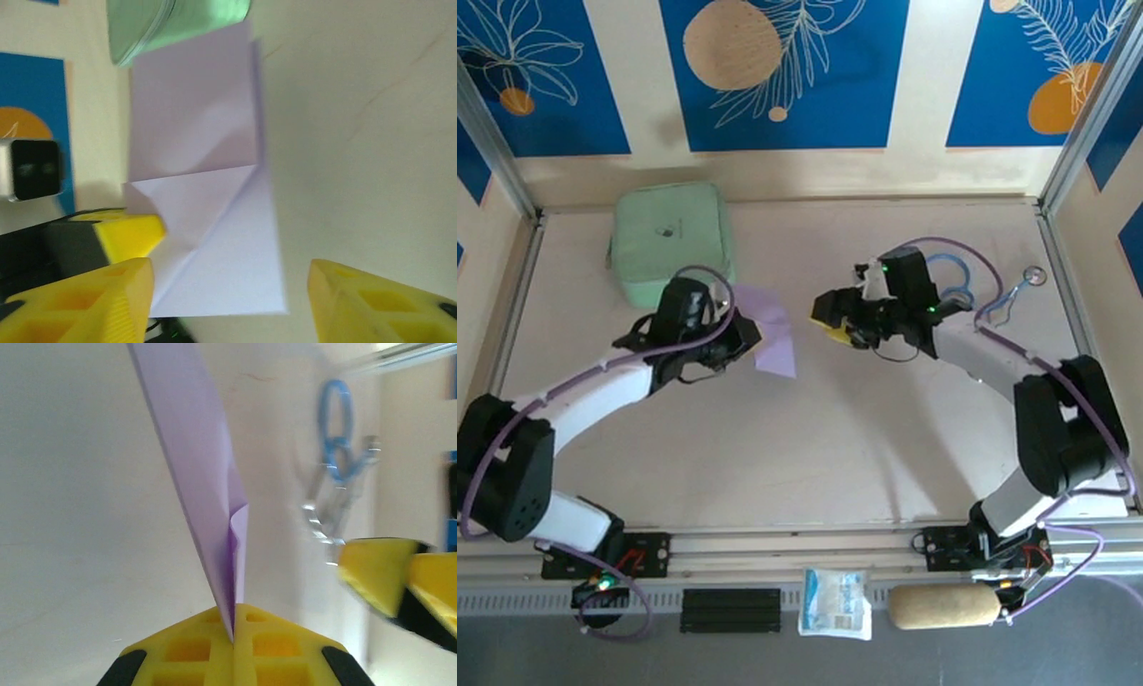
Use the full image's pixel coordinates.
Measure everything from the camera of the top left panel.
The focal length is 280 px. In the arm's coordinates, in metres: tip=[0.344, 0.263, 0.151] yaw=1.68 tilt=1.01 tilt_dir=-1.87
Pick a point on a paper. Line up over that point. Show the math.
Paper: pixel (207, 207)
Spot straight below the gripper: (418, 211)
Gap right in the picture ≈ -0.073 m
Gap up in the picture ≈ 0.002 m
Picture right, in the arm's axes = (cos(yaw), sin(yaw)) = (cos(1.68), sin(1.68)) = (-0.109, 0.994)
Picture up, in the arm's axes = (-sin(yaw), cos(yaw)) = (-0.994, -0.109)
Move = gap right × picture right + gap up × picture up = -0.073 × (-0.109, 0.994) + 0.002 × (-0.994, -0.109) = (0.006, -0.073) m
Target = tip + move = (0.344, 0.263) + (0.006, -0.073) = (0.350, 0.190) m
Length of the move = √(0.006² + (-0.073)²) = 0.073 m
Lined up already (within 0.02 m)? 0.073 ≥ 0.02, so no
